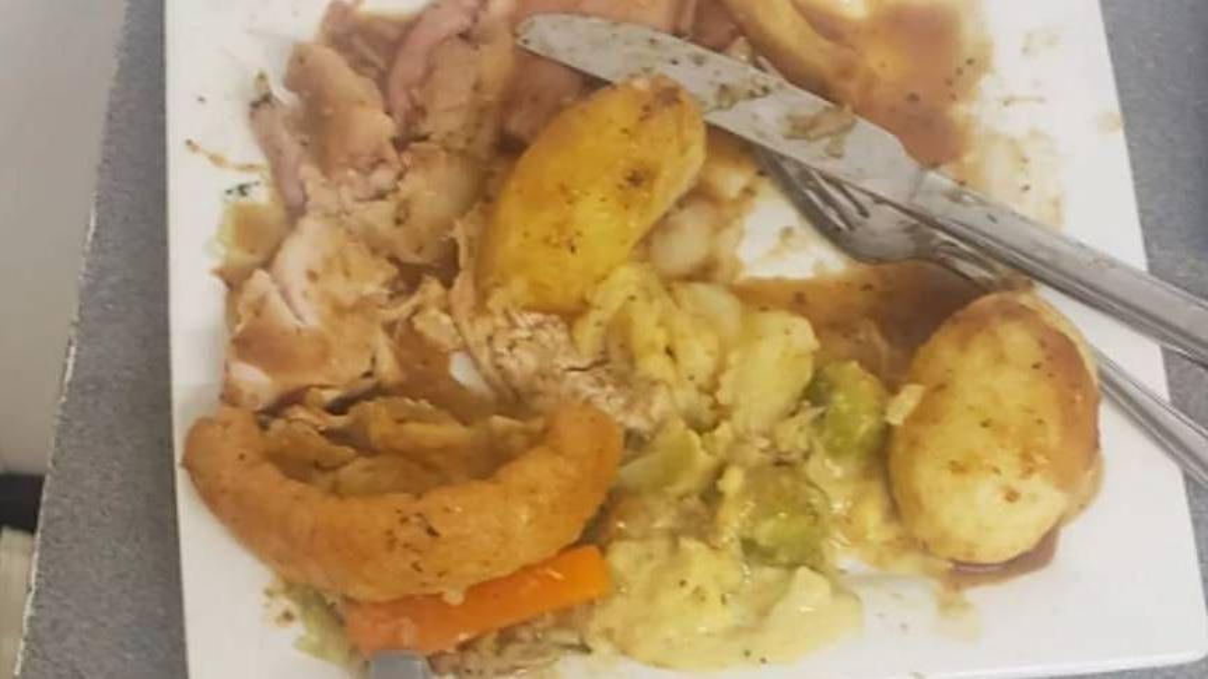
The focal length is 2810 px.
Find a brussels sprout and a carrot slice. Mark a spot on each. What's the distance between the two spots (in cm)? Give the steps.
Brussels sprout: pixel (783, 517), depth ≈ 70.4 cm
Carrot slice: pixel (479, 605), depth ≈ 68.6 cm
Gap across the image ≈ 7.8 cm
Depth gap = 70.4 - 68.6 = 1.8 cm
Straight-line distance = sqrt(gap across the image^2 + depth gap^2) = sqrt(7.8^2 + 1.8^2) = 8.0 cm
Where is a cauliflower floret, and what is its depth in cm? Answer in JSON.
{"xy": [767, 370], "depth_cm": 72.5}
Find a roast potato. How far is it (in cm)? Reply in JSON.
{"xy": [995, 430], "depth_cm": 70.3}
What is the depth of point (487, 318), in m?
0.722
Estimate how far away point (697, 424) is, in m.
0.720
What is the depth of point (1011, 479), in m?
0.701
